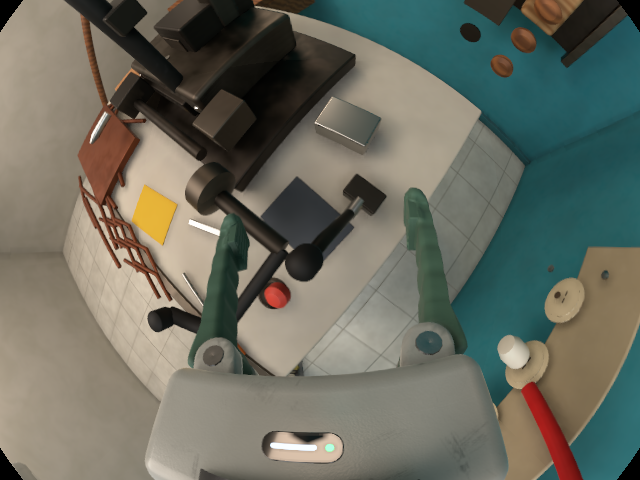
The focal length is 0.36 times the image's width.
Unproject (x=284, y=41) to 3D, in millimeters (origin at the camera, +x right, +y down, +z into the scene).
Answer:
(-90, -503, 425)

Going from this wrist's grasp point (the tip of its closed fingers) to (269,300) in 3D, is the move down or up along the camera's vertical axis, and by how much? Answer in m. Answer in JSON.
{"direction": "down", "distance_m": 0.093}

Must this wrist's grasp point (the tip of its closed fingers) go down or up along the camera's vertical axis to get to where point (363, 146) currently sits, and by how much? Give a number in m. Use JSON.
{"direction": "up", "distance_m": 0.183}

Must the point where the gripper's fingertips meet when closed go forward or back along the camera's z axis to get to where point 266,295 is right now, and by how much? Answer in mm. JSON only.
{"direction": "forward", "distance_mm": 100}

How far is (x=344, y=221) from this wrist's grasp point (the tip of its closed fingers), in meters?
0.218

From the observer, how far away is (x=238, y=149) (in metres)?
0.489

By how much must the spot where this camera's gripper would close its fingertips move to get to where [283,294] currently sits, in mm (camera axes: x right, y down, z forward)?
(-46, 84, 95)

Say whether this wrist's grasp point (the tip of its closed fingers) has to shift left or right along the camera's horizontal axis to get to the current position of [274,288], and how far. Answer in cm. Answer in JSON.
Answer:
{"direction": "left", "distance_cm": 5.7}

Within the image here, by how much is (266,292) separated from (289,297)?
0.030 m

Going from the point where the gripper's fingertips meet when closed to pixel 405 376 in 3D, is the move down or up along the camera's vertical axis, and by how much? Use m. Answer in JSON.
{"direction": "down", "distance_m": 0.052}

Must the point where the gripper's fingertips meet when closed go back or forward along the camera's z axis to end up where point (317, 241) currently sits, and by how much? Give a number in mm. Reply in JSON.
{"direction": "forward", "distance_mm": 138}

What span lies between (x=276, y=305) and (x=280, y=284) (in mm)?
27

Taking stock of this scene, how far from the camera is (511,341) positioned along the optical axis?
399mm

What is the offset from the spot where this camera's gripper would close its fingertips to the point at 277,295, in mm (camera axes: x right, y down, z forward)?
(-53, 85, 94)

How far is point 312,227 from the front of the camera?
0.515 m

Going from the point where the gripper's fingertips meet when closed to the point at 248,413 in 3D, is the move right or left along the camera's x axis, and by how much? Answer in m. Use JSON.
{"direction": "left", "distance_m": 0.020}

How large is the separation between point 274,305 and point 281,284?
1.11 inches

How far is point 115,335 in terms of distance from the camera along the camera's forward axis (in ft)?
4.808

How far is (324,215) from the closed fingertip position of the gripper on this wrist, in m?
0.340

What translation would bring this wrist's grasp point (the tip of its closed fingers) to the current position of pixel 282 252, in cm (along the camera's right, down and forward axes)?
(-6.5, 3.9, 20.4)
